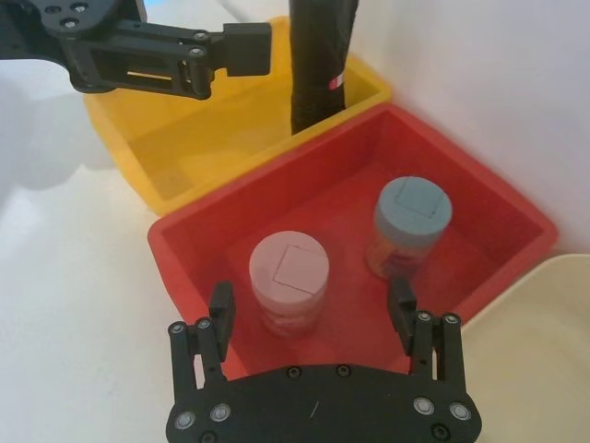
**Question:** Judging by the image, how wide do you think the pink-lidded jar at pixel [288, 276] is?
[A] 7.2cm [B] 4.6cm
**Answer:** B

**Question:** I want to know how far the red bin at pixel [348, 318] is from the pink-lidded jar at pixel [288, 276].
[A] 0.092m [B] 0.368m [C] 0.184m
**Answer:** A

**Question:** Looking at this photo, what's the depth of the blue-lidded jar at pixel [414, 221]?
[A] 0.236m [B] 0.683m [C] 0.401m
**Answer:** A

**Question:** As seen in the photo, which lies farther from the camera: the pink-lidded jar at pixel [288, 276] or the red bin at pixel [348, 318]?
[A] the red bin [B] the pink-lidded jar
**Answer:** A

